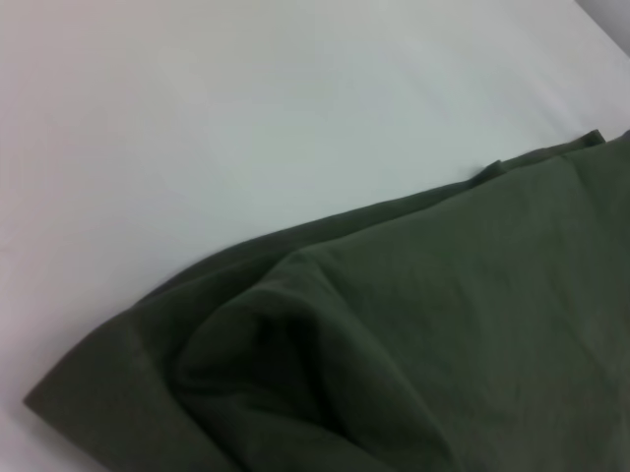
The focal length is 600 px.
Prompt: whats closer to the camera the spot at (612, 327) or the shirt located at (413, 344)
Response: the shirt located at (413, 344)

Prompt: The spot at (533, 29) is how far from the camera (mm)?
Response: about 649 mm

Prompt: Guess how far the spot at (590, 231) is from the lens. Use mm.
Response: about 386 mm

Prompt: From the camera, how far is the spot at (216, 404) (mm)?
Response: about 194 mm

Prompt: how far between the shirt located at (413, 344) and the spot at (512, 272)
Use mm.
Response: about 96 mm

